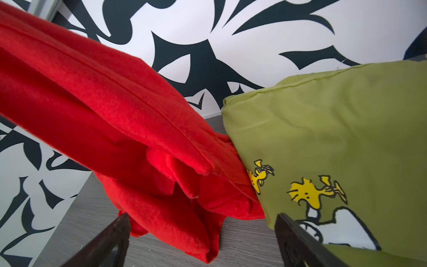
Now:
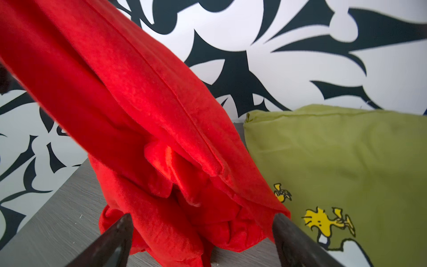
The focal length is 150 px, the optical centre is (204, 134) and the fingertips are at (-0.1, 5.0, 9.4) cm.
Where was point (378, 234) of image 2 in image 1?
[371, 196]
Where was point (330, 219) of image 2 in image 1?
[318, 188]
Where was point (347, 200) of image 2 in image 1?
[333, 165]
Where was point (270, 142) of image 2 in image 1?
[248, 120]
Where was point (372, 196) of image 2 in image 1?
[360, 156]
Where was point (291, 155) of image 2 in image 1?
[271, 129]
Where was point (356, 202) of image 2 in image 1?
[343, 166]
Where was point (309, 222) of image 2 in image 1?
[295, 196]
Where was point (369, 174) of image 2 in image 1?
[353, 135]
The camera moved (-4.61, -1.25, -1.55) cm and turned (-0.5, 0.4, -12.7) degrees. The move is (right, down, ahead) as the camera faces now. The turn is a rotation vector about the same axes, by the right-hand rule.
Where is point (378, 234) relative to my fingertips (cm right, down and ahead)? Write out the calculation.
In image 1: (371, 196)
Lens distortion: small
Corrected for the turn = (371, 196) rotated by (0.5, -0.4, 12.7) degrees = (351, 229)
Parallax in x = 351 - 378 = -27 px
Pixels from centre = 351 - 204 = 147 px
Depth = (focal length * move right - pixels from centre * move ahead) / parallax = (150 * (-4.61) - 147 * (-1.55)) / (-27) = (-691.5 - (-227.85)) / (-27) = -463.65 / (-27) = 17.2 cm
Right of the camera: about 20.0 cm
Down from the camera: about 10.7 cm
From the fingertips = (right, down, depth) - fingertips = (20.0, 10.7, 17.2) - (-0.1, 5.0, 9.4) = (20.1, 5.7, 7.8) cm
If I closed now, would that point be between the fingertips? no
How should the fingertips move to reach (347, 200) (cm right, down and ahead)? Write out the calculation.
In image 1: (333, 165)
Lens distortion: small
Corrected for the turn = (333, 165) rotated by (0.5, -0.4, 12.7) degrees = (321, 191)
Parallax in x = 321 - 347 = -26 px
Pixels from centre = 321 - 204 = 117 px
Depth = (focal length * move right - pixels from centre * move ahead) / parallax = (150 * (-4.61) - 117 * (-1.55)) / (-26) = (-691.5 - (-181.35)) / (-26) = -510.15 / (-26) = 19.6 cm
Right of the camera: about 18.8 cm
Down from the camera: about 8.1 cm
From the fingertips = (right, down, depth) - fingertips = (18.8, 8.1, 19.6) - (-0.1, 5.0, 9.4) = (18.9, 3.1, 10.2) cm
If I closed now, would that point be between the fingertips? no
